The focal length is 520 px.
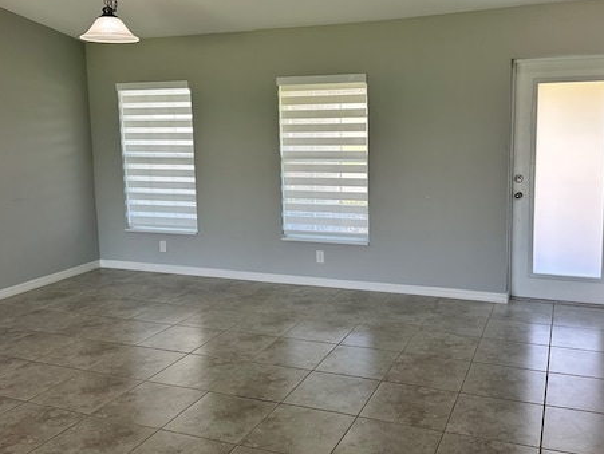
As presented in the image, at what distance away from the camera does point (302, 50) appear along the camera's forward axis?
4.63 m

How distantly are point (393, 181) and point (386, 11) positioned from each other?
1411mm

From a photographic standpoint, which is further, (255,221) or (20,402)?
(255,221)

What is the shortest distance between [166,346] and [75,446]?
117 centimetres

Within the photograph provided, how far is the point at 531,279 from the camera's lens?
4295mm

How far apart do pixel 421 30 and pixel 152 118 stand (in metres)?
2.84

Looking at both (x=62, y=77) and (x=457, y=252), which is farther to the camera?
(x=62, y=77)

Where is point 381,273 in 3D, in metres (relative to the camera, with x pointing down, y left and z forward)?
(0.42, -0.72, 4.70)

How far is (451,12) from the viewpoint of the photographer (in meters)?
4.02

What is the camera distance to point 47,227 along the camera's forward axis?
5.31 m

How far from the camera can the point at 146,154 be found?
5.48 m

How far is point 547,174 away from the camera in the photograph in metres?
4.08

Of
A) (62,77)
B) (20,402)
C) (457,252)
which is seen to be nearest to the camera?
(20,402)

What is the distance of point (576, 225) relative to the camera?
4062 millimetres

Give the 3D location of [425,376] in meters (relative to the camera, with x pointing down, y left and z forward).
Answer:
(0.87, -0.72, 3.05)

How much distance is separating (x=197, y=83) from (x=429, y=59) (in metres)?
2.27

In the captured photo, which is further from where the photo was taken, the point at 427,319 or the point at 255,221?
the point at 255,221

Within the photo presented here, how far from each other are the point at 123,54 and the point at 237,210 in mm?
2003

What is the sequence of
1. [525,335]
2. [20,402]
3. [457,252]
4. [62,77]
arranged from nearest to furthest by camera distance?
[20,402]
[525,335]
[457,252]
[62,77]

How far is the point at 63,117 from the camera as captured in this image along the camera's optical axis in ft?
17.6

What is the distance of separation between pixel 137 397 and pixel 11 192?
2.89 m

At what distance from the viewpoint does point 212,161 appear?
5181mm

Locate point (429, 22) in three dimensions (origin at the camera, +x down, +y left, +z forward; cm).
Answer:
(-168, -105, 413)
